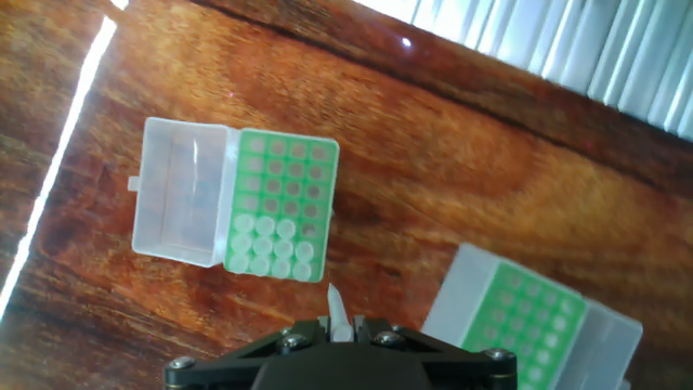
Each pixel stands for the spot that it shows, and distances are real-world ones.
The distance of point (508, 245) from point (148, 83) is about 435mm.
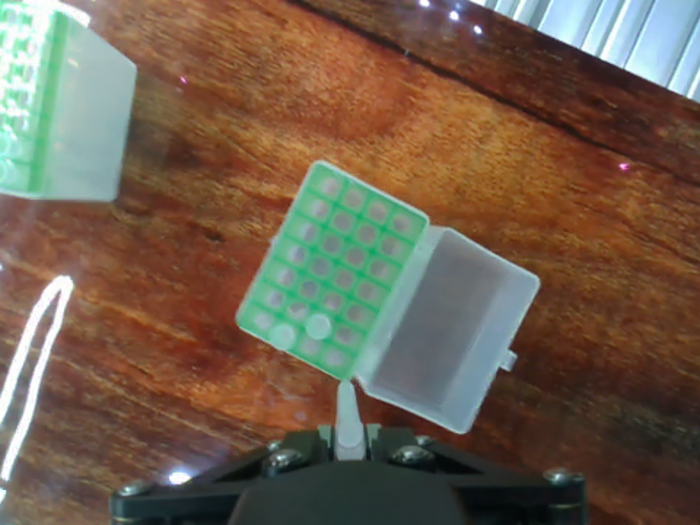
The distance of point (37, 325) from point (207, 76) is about 264mm.
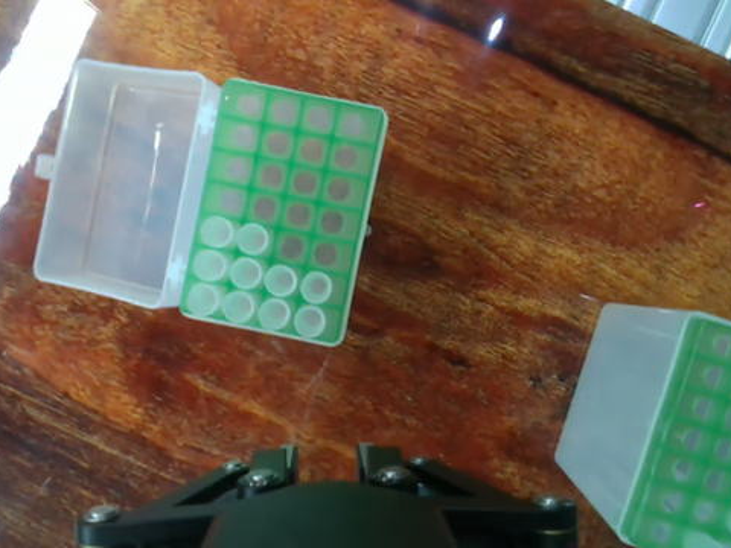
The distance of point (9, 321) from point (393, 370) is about 272mm.
